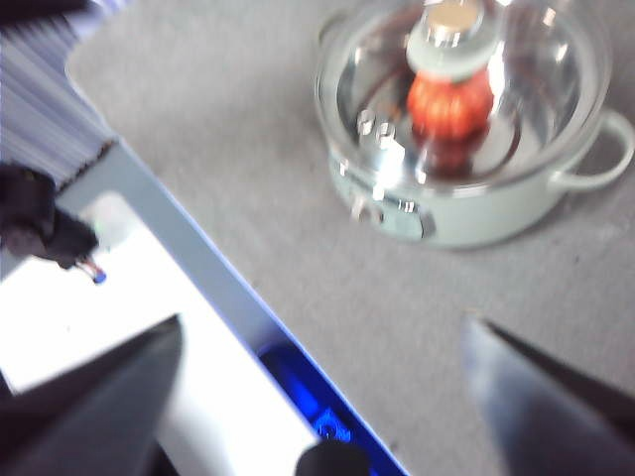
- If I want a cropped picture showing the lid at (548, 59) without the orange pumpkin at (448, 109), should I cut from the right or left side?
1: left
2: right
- 1
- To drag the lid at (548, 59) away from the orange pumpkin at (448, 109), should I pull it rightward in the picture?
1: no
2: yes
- 2
